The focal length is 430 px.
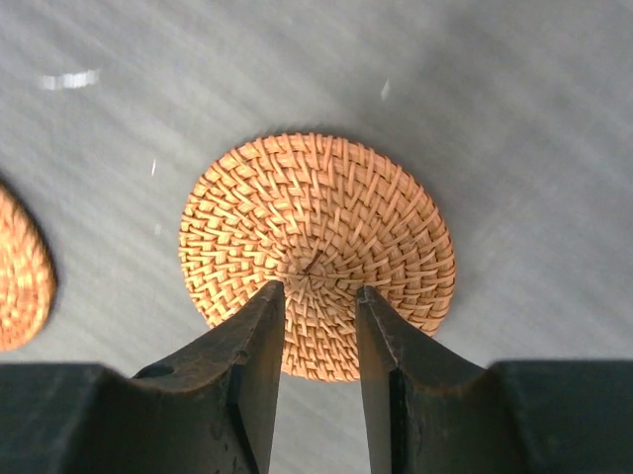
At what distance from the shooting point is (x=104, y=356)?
0.669ft

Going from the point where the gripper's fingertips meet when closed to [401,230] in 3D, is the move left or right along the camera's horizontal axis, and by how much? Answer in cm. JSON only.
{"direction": "right", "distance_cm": 2.6}

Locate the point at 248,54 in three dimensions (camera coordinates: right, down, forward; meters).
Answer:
(-0.021, -0.057, 0.134)

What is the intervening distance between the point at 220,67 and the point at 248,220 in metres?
0.050

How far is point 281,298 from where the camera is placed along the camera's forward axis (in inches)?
5.32

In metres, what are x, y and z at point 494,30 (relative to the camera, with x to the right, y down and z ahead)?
(0.048, -0.057, 0.115)

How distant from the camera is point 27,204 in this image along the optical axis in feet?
0.590

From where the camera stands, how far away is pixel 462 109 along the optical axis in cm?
12.5

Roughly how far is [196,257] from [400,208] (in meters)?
0.075

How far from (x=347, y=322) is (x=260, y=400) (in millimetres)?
66

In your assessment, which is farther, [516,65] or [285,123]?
[285,123]

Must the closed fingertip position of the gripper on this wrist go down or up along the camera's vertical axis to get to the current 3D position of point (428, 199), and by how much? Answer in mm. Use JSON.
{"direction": "up", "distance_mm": 31}

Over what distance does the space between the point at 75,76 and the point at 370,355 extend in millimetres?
141

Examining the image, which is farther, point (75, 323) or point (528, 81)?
point (75, 323)

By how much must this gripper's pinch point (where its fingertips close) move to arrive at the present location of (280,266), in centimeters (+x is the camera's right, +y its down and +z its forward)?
(-1.3, -1.0, 0.2)

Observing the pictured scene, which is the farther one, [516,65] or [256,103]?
[256,103]

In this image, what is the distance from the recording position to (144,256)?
0.175 meters

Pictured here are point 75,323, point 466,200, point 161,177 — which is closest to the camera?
point 466,200

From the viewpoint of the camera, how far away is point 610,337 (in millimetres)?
139

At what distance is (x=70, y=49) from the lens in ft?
0.488

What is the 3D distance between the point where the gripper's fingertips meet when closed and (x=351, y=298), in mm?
12

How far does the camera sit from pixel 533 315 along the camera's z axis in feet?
0.469

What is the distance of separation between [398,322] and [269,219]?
0.061 meters

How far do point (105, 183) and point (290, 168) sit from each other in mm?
78

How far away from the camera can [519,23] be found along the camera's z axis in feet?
0.372

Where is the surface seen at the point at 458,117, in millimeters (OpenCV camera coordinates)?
(42, -36, 126)

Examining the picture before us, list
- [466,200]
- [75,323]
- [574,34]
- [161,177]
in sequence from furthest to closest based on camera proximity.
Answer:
[75,323]
[161,177]
[466,200]
[574,34]
